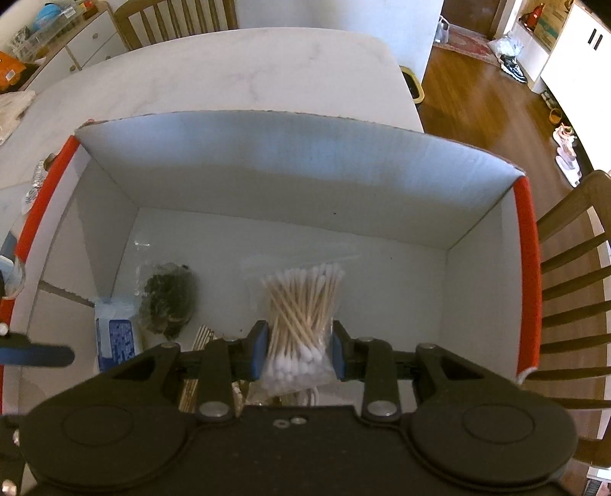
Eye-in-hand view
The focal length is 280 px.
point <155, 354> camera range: 7.7 centimeters
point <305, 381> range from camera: 12.0 centimeters
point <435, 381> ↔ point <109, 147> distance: 20.9 centimeters
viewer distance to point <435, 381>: 6.5 centimeters
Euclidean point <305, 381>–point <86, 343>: 15.9 centimeters
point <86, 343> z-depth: 15.1 centimeters
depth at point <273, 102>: 18.5 centimeters
